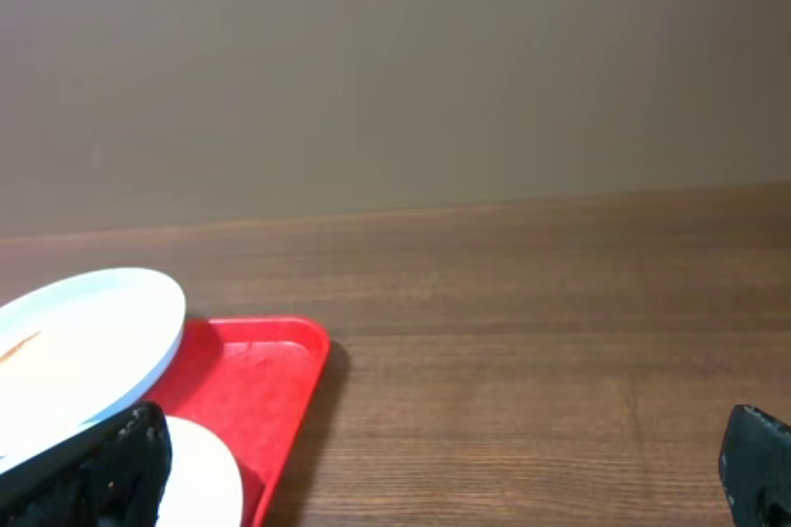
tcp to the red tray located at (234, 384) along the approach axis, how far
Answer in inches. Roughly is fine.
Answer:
Around 9 in.
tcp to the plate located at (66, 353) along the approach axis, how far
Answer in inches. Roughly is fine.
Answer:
Around 11 in.
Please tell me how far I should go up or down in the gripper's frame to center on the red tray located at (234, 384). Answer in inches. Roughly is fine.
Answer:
8 in down.
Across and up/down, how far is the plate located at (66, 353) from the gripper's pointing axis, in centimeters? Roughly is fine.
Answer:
29 cm to the left and 20 cm down.
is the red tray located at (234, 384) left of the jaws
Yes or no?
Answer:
Yes.
